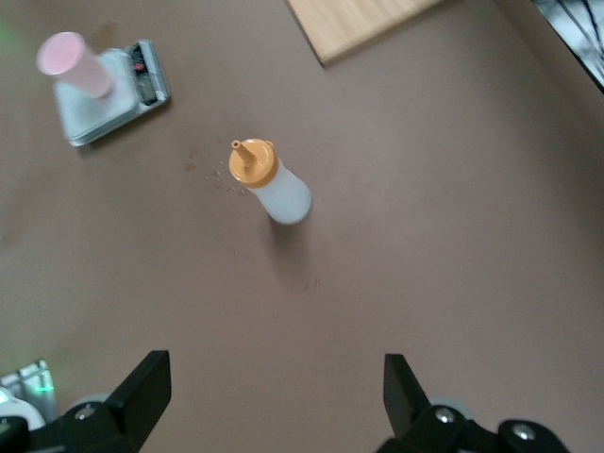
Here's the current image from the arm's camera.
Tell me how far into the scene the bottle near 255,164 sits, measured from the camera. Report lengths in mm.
401 mm.
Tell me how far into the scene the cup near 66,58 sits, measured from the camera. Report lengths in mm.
563 mm.
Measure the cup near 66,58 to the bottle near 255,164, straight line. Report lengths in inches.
15.9 in.
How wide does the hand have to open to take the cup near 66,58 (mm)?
65 mm.
